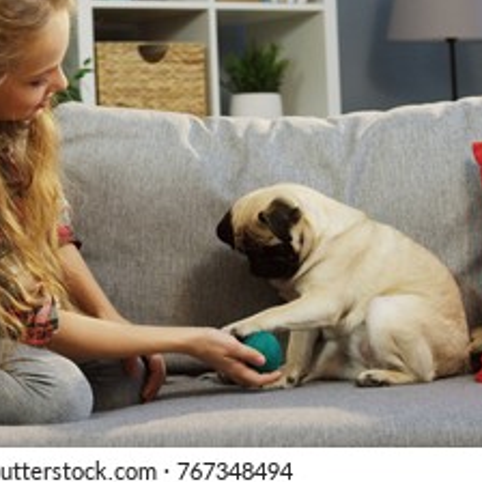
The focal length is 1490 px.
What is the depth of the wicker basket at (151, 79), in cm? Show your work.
Edge pixels: (94, 76), (208, 78)
Physical size ≈ 30.2 cm
Apparent size = √((208 - 94)² + (78 - 76)²) = 114 px
Distance = focal length · physical size / apparent size = 1490 · 30.2 / 114 = 394.7 cm
